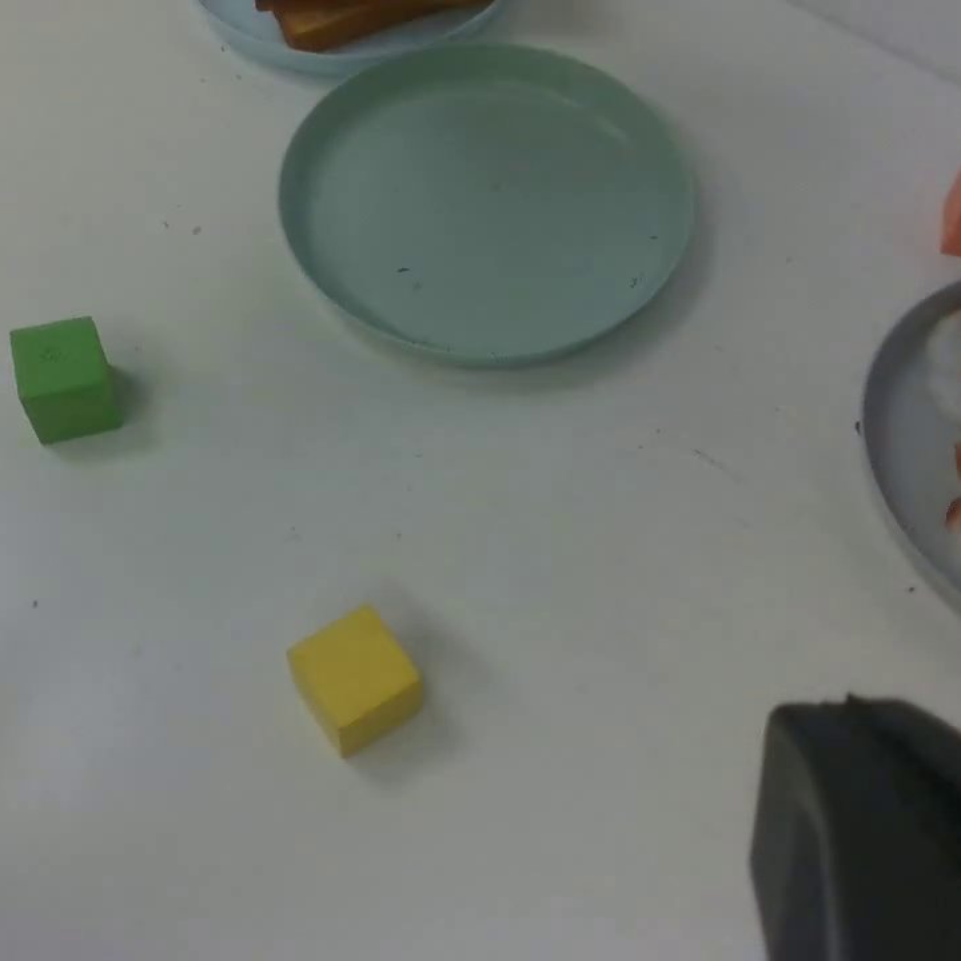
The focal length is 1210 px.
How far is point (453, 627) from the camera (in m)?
0.470
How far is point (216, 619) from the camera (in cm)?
47.4
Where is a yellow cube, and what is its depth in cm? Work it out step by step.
Pixel: (353, 669)
Edges: (325, 628), (389, 732)
Size in pixels = √((389 - 325)² + (732 - 628)²) = 122 px
Actual size ≈ 4.5 cm
Depth = focal length · actual size / size in pixels = 1210 · 4.5 / 122 = 44.6 cm
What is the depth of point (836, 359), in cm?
52.6
